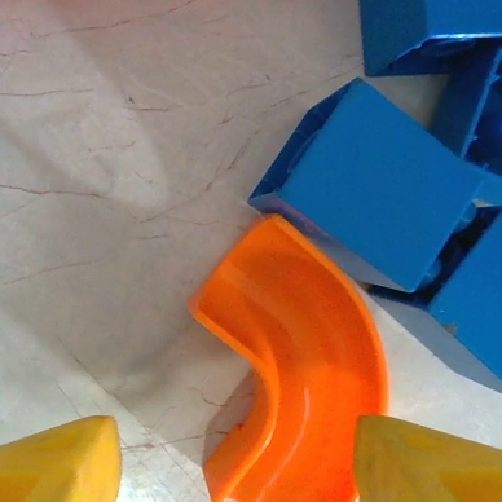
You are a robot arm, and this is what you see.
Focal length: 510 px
Determine whether the orange curved lego at (311, 405) is within 20 mm of the end-effector fingertips. Return a boolean.
False
